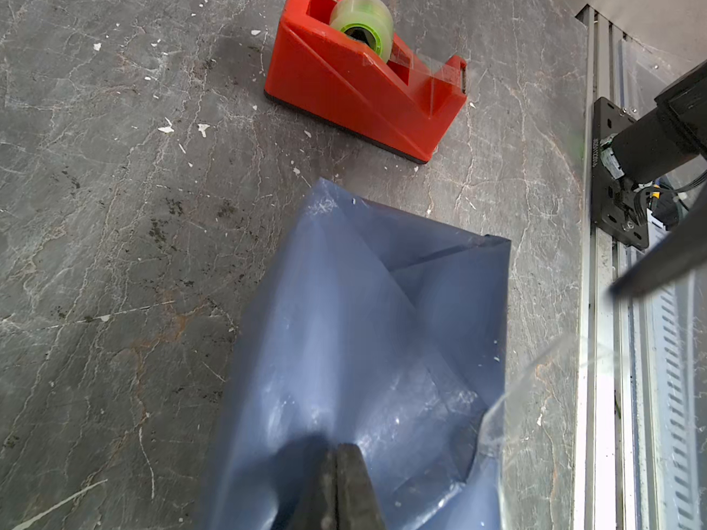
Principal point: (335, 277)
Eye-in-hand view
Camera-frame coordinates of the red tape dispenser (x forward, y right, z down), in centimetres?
27.4, 1.6, -12.3
